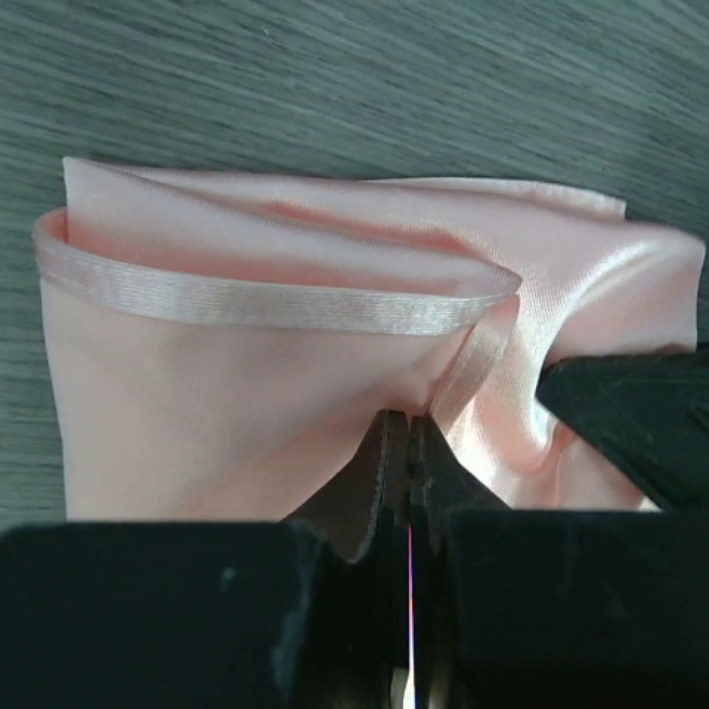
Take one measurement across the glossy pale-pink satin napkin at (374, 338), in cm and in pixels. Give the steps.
Actual size ≈ 14.9 cm
Edge pixels: (46, 338), (694, 338)
Size in the image = 694 - 46 = 648 px
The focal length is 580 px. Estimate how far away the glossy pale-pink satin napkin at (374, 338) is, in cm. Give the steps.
Distance = focal length × actual size / size in the image = 580 × 14.9 / 648 = 13.3 cm
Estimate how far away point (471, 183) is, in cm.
14.2
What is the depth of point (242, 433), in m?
0.133
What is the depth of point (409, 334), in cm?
13.4
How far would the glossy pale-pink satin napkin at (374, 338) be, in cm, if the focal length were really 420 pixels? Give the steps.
Distance = focal length × actual size / size in the image = 420 × 14.9 / 648 = 9.7 cm
